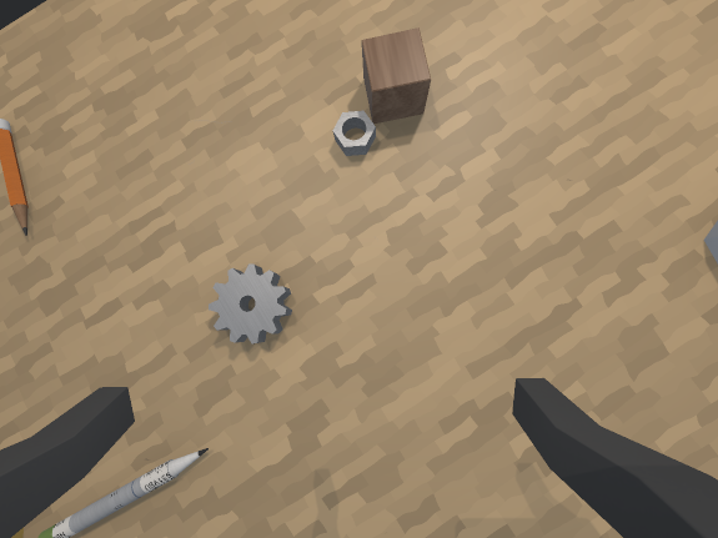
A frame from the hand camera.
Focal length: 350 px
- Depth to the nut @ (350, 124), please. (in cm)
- Maybe 25.3cm.
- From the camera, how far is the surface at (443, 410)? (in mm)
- I'd say 226mm.
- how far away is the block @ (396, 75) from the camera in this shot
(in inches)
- Estimated at 8.8in.
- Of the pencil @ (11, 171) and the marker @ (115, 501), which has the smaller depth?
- Pretty sure it's the marker.
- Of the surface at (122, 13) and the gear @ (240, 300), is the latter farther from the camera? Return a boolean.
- false
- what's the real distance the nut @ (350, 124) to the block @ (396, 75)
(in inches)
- Best guess: 1.8in.
